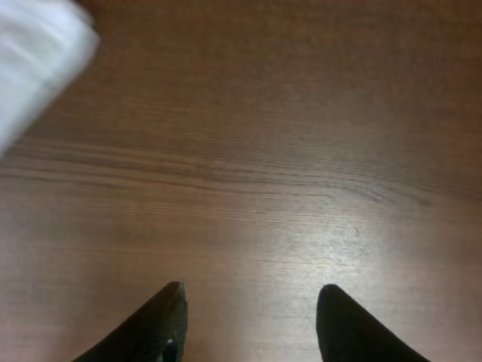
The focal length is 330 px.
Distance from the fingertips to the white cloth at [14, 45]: 10.1 inches.
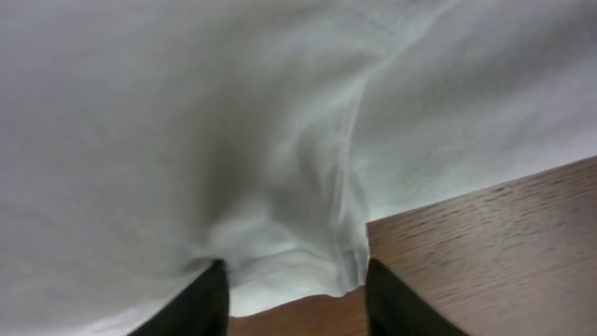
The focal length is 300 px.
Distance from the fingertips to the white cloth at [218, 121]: 2.1 inches.
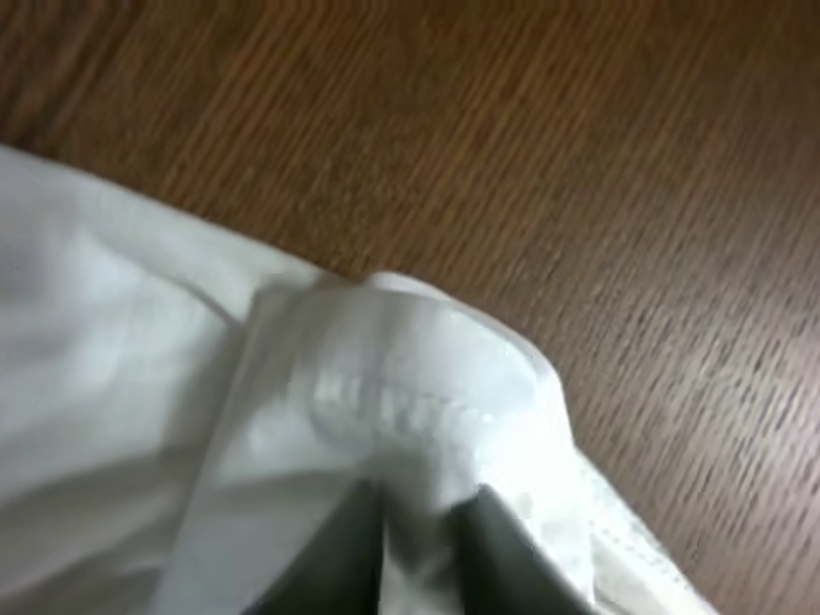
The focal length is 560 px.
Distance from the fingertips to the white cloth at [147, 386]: 2.5 inches.
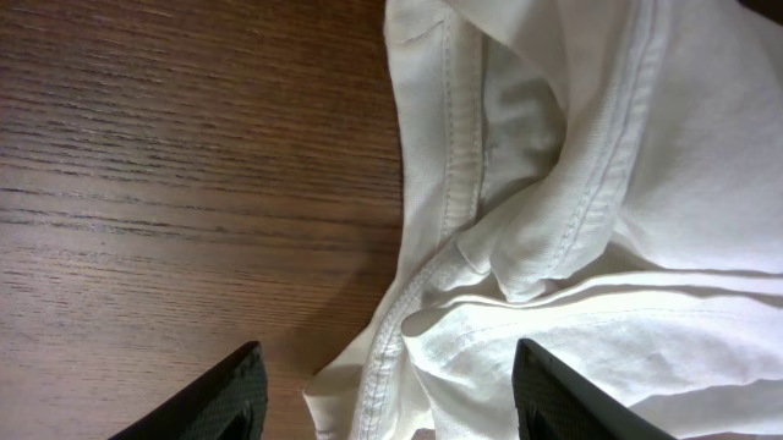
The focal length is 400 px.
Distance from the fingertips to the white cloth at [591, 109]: 2.8 inches.
